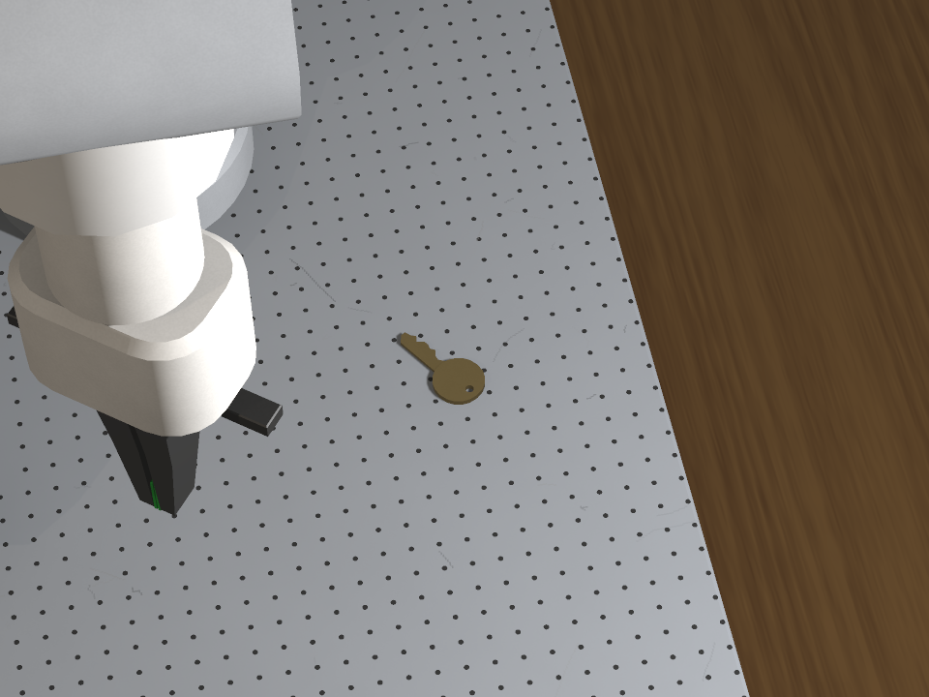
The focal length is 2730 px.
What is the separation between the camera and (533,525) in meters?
1.233

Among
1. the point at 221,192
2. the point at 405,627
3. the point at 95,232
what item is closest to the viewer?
the point at 95,232

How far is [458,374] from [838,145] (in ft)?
3.925

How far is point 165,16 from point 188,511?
0.563 m

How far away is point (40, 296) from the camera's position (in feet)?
2.781

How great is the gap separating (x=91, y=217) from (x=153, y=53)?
0.079 meters

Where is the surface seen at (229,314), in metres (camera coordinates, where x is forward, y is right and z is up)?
(0.849, -0.073, 0.011)

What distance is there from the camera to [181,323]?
841mm

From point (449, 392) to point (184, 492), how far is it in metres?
0.333

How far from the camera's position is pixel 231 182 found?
4.348 feet

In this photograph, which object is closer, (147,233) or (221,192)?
(147,233)

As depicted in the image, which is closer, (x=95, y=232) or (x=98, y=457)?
(x=95, y=232)

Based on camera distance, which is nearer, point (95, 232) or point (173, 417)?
point (95, 232)

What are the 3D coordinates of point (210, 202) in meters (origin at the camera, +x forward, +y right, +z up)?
(1.317, -0.123, 0.070)

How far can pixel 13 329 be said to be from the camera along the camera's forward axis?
129.9 cm

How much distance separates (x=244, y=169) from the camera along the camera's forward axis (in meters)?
1.337

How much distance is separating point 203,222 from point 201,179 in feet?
1.779

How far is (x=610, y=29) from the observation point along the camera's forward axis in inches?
98.15

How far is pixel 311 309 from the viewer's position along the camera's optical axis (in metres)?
1.304

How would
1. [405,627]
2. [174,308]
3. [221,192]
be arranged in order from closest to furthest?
[174,308] < [405,627] < [221,192]

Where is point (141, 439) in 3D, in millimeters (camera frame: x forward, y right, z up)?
(914, -108, -30)

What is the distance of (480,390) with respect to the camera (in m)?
1.273

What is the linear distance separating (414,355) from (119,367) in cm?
44.6
